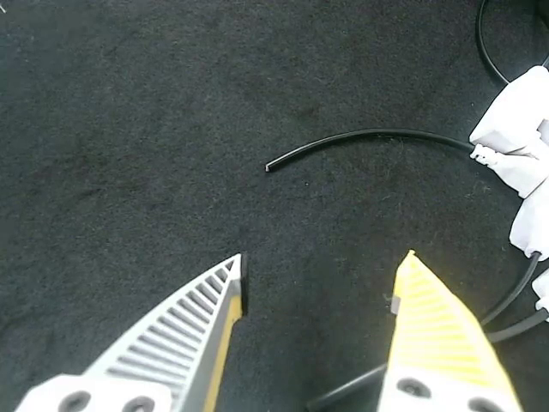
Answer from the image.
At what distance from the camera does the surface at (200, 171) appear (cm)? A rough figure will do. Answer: 21 cm.
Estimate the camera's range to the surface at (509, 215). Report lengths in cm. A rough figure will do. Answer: 22 cm.
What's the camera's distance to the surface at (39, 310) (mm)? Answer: 173 mm.
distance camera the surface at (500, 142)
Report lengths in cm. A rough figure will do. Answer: 22 cm.
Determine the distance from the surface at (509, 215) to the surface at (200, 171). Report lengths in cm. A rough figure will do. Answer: 17 cm.
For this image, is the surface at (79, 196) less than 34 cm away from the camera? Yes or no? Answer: Yes.
